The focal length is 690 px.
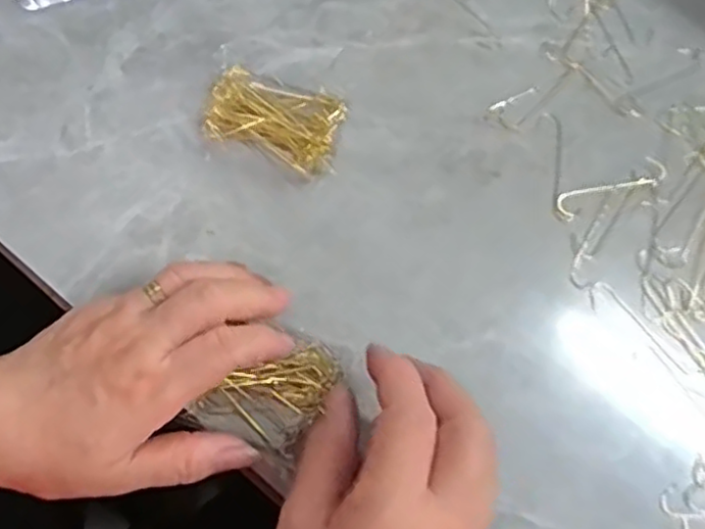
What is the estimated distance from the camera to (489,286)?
0.373 meters

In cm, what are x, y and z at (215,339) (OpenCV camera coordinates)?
(-5.9, 3.1, 28.6)

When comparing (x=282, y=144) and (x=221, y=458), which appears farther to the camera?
(x=282, y=144)

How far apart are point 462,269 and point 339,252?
6.5 centimetres

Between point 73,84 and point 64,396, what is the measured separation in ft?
0.572

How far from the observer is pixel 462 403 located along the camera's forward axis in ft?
0.948

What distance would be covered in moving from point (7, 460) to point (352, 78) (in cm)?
26.1

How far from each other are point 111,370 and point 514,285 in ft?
0.679

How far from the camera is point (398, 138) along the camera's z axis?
380 millimetres

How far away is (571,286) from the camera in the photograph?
0.383 metres

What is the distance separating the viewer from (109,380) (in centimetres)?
27.8

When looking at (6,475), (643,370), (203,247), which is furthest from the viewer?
(643,370)

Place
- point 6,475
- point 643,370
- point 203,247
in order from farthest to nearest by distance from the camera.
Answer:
point 643,370 → point 203,247 → point 6,475

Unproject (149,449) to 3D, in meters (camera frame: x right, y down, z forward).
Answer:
(-0.086, 0.077, 0.285)

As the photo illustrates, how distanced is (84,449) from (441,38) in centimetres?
29.4

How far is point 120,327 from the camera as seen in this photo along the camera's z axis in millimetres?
287

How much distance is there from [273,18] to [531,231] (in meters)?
0.183

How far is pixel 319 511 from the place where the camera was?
0.277 meters

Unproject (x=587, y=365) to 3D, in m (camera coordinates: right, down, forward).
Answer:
(0.111, 0.047, 0.375)

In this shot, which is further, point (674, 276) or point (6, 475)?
point (674, 276)

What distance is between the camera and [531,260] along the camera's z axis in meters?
0.380

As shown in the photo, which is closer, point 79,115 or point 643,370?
point 79,115

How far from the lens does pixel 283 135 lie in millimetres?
358
